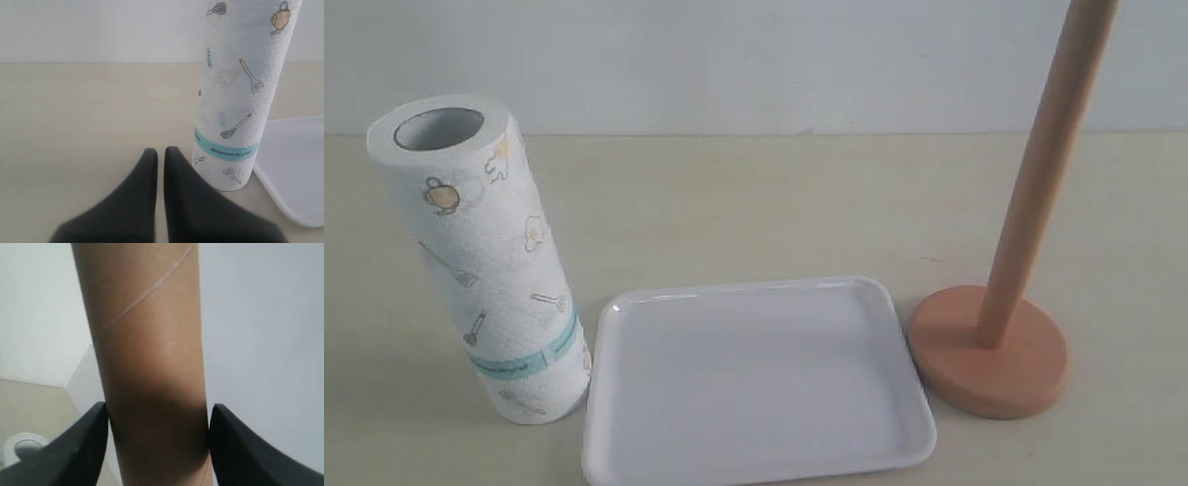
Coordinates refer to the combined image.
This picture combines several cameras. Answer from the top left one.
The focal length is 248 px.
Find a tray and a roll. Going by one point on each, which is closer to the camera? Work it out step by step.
Tray: at (298, 167), depth ≈ 36.2 cm
Roll: at (243, 96), depth ≈ 24.7 cm
Depths: 24.7 < 36.2
Closer: roll
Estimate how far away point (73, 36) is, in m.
0.62
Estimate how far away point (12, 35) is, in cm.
60.4
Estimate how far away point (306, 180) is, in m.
0.34
